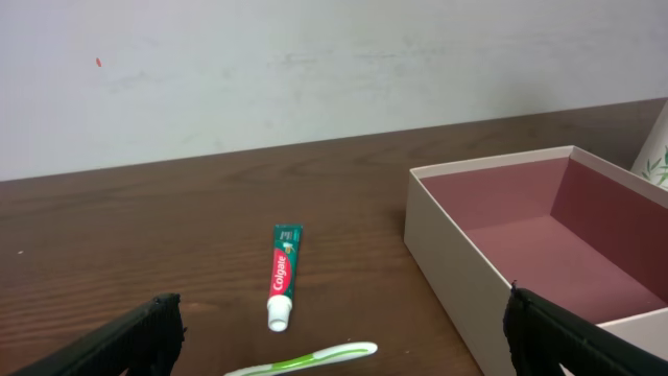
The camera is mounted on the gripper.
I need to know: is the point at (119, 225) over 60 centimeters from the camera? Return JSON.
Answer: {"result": false}
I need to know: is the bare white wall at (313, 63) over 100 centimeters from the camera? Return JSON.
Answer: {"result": false}
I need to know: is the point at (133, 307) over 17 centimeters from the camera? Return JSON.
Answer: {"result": true}
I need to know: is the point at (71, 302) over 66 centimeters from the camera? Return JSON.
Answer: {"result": false}
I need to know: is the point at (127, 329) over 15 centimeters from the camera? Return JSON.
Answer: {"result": false}
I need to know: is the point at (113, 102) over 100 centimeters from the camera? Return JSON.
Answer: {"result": false}
